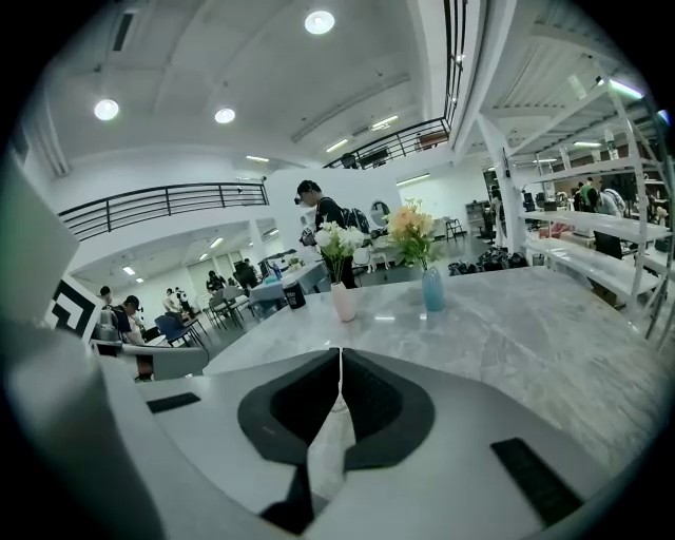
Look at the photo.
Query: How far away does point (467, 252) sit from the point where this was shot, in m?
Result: About 2.908 meters.
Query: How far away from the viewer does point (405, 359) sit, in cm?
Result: About 28.6 centimeters.
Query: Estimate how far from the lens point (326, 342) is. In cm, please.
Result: About 42.8 centimeters.
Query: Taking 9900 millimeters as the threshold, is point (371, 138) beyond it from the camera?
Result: No.
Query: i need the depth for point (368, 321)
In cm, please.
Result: About 46.9 centimeters.
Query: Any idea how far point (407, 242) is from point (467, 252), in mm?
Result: About 3627 millimeters.
